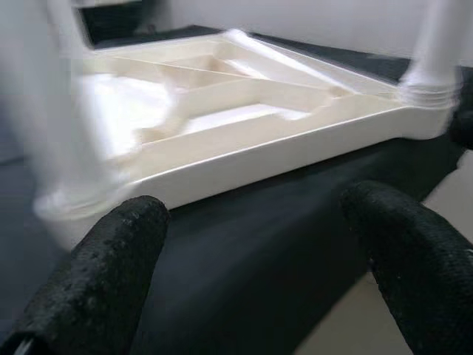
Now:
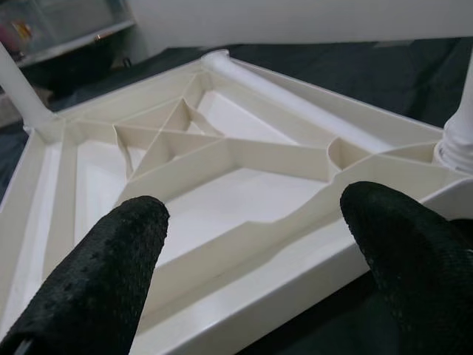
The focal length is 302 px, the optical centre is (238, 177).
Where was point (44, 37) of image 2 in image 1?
out of view
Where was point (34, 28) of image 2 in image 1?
out of view
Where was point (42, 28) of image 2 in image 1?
out of view
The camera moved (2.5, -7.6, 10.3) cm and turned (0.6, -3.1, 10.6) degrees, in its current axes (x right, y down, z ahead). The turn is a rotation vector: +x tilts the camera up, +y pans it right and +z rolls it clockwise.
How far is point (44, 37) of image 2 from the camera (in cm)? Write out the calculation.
Match in image 1: out of view, so can't triangulate
Depth by eye ≈ 92.4 cm
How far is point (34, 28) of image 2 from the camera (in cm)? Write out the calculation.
Match in image 1: out of view, so can't triangulate
Depth by eye ≈ 91.5 cm
